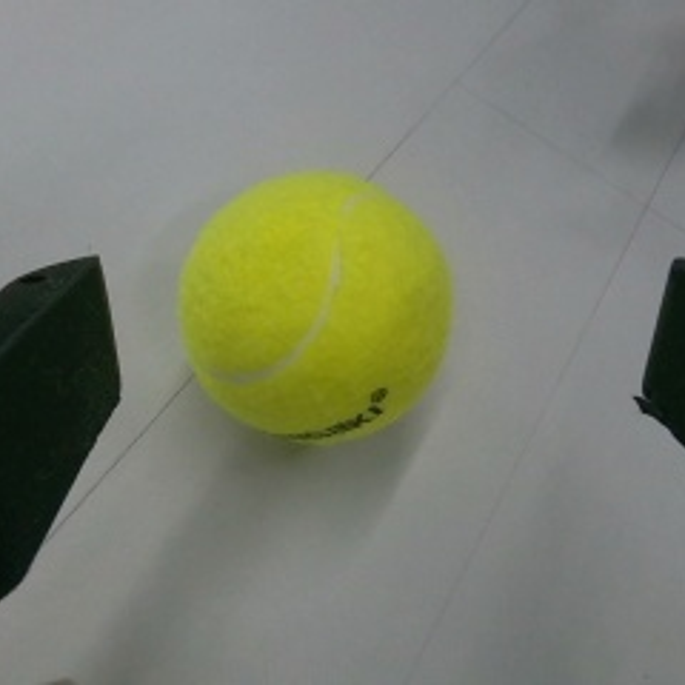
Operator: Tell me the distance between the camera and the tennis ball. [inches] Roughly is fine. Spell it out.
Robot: Five inches
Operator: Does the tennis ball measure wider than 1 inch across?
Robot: Yep
